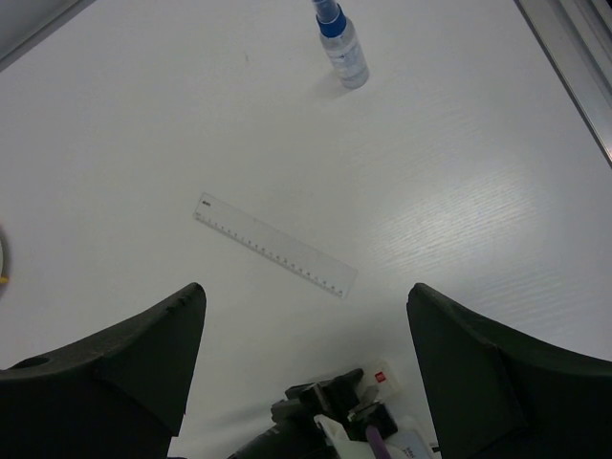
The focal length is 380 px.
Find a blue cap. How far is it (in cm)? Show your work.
Position in the image: (332, 29)
Edge pixels: (320, 29), (345, 16)
Size in pixels = √((345 - 320)² + (29 - 16)²) = 28 px
True size ≈ 2.2 cm
Distance from the camera = focal length · true size / size in pixels = 380 · 2.2 / 28 = 29.9 cm
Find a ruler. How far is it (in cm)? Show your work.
Position in the image: (307, 262)
Edge pixels: (267, 258), (280, 233)
Size in pixels = √((280 - 267)² + (258 - 233)²) = 28 px
True size ≈ 3.2 cm
Distance from the camera = focal length · true size / size in pixels = 380 · 3.2 / 28 = 43.4 cm
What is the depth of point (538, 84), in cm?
34.7
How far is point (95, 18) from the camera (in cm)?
53.2
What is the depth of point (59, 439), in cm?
6.3
